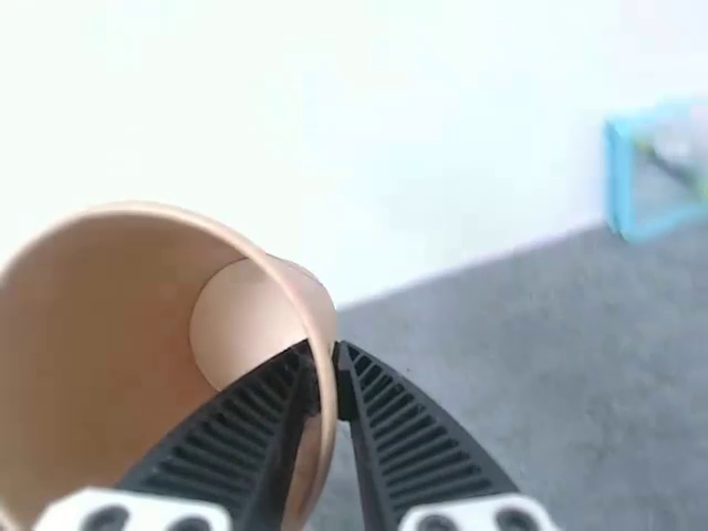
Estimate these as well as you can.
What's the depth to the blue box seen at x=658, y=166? About 50.4 cm from the camera.
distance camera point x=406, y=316 I'd estimate 49.9 cm.
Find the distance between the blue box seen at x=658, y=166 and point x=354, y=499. Estimated: 43.0 cm.
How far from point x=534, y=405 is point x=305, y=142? I'd say 28.3 cm.
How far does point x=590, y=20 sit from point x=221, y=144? approx 30.9 cm
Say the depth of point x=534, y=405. Approximately 40.5 cm.
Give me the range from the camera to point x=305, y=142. It's 40.5 cm away.
